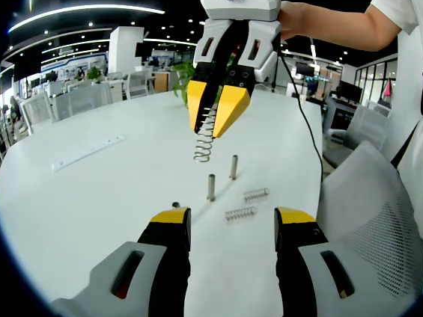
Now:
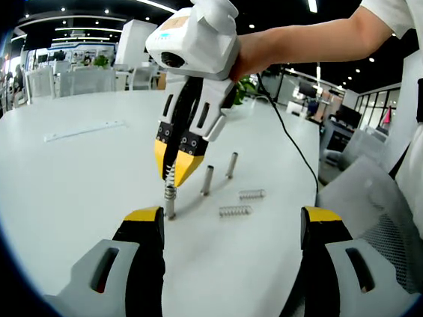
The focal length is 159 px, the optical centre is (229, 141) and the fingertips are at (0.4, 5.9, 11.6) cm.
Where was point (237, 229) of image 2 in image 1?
[243, 232]
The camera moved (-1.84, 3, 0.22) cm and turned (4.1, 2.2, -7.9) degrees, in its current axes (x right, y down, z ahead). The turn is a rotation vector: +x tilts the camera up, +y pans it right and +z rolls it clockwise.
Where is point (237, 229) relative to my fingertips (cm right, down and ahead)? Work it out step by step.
Match in image 1: (243, 232)
Lens distortion: too large to triangulate
Depth by eye ≈ 21.9 cm
Right of the camera ≈ 1.3 cm
Down from the camera ≈ 13.7 cm
Offset = (right, down, depth) − fingertips = (1.3, 13.7, 21.9) − (0.4, 5.9, 11.6) = (0.9, 7.8, 10.3) cm
Between the fingers? no
